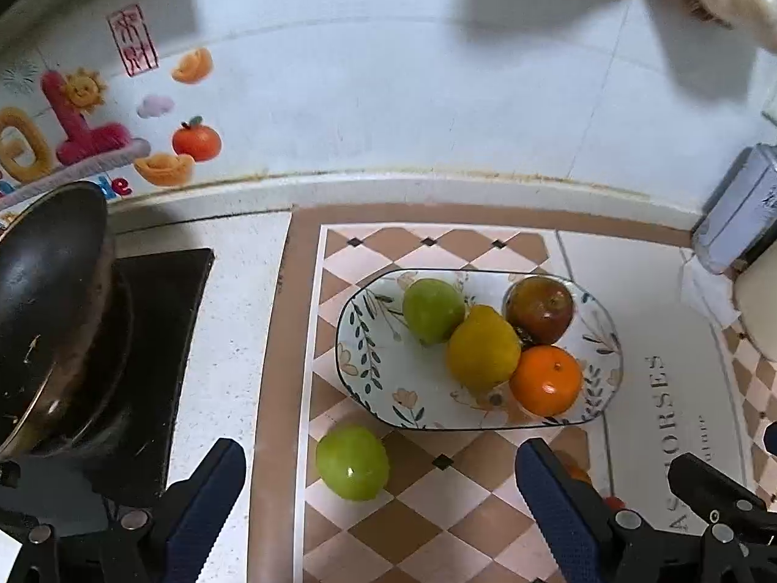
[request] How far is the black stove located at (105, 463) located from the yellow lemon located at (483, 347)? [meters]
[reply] It comes to 0.385 m.
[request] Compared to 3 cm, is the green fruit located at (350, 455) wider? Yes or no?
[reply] yes
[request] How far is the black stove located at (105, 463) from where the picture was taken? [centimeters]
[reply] Maybe 29.9 cm.
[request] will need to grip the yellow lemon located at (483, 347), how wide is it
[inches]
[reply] The yellow lemon located at (483, 347): about 2.3 in.
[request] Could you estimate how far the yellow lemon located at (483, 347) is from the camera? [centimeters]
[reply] Estimated at 28.5 cm.
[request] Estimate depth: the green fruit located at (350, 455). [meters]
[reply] Estimated at 0.265 m.
